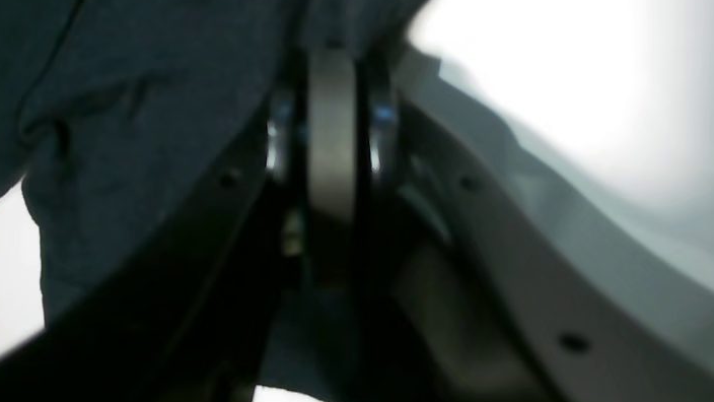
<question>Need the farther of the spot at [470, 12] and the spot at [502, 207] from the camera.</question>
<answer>That would be the spot at [470, 12].</answer>
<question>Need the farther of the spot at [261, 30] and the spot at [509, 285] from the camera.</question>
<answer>That would be the spot at [261, 30].</answer>
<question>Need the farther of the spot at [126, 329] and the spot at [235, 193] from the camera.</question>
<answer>That would be the spot at [235, 193].</answer>
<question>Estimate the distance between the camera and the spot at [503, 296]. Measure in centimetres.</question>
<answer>About 6.5 cm from the camera.</answer>
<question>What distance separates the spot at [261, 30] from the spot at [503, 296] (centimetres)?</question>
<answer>Somewhere around 9.5 cm.</answer>
